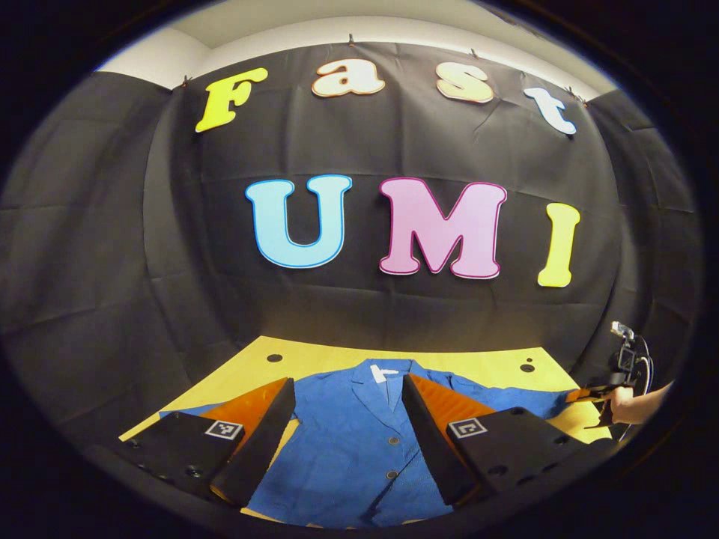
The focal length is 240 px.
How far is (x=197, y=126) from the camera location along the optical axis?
0.588 meters

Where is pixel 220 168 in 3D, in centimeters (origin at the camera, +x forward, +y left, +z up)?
(63.7, 45.6, 38.9)

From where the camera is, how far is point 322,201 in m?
0.627

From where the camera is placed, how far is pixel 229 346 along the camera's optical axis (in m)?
0.851

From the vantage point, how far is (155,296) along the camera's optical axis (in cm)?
60.5

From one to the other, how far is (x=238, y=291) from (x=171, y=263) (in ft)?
0.957

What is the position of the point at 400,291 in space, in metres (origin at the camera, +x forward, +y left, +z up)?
(0.675, -0.117, -0.071)

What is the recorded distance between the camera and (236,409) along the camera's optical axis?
3.42 inches

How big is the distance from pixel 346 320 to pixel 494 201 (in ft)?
1.926

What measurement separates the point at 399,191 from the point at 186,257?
30.76 inches

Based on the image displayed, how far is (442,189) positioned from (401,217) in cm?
13.8

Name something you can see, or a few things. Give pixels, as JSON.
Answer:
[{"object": "small white tag", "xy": [379, 372]}, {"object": "blue jacket", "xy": [354, 442]}, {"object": "black cloth wall", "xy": [92, 284]}, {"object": "yellow wooden table", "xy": [466, 365]}]

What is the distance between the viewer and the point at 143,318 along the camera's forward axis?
0.546m

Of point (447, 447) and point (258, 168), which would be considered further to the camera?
point (258, 168)

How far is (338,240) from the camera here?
654 mm

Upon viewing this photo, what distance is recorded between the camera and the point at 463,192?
21.86 inches
